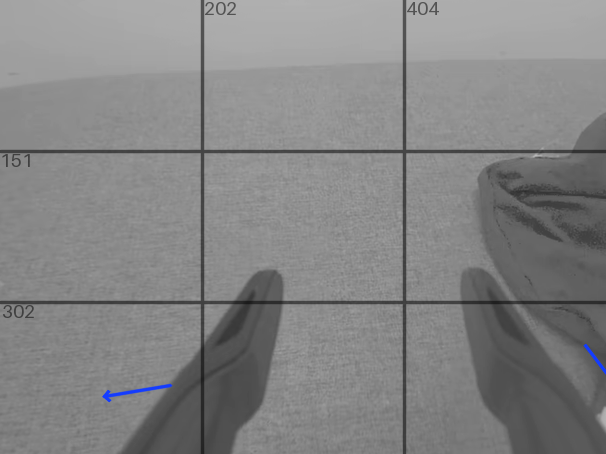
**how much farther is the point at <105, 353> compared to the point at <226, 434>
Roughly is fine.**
6 inches.

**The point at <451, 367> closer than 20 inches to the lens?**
Yes.

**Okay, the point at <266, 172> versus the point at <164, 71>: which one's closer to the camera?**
The point at <266, 172>.

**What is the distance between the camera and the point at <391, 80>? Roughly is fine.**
16 inches.

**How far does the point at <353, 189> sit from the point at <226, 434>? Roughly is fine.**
9 inches.

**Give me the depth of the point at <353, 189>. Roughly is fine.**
12 inches.

